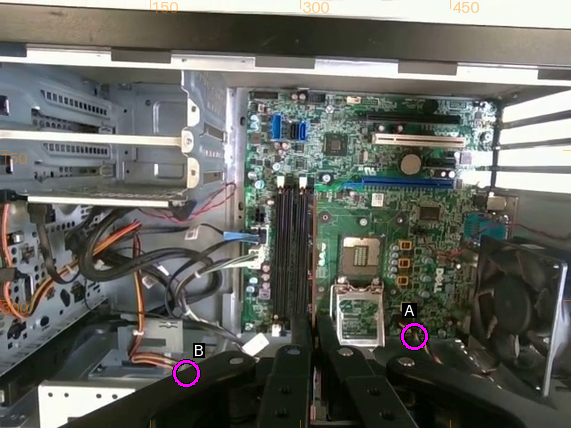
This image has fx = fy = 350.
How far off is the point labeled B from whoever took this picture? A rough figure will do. In camera coordinates, the point labeled B has a depth of 4 inches.
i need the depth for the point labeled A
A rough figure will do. The point labeled A appears at a camera distance of 15 inches.
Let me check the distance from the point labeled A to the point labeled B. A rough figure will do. As the crow flies, the point labeled A to the point labeled B is 13 inches.
